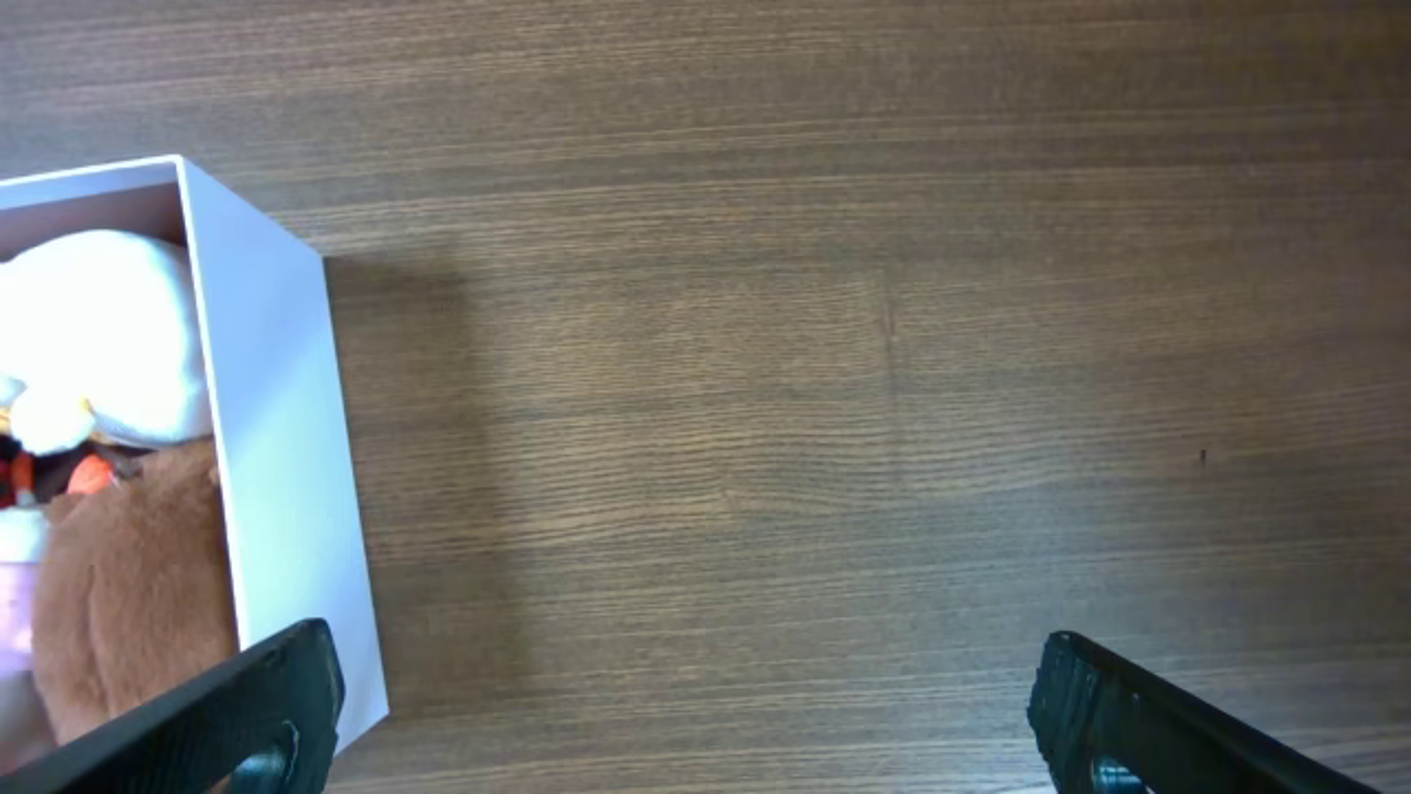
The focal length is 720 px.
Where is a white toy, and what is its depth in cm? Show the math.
Pixel: (100, 340)
Edges: (94, 232), (107, 435)
Size in the image = √((107 - 94)² + (435 - 232)²) = 203 px
Physical size ≈ 6.4 cm
Distance = focal length × physical size / size in the image = 720 × 6.4 / 203 = 22.7 cm
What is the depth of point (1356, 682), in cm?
29.9
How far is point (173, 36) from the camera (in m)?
0.312
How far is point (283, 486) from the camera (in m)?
0.227
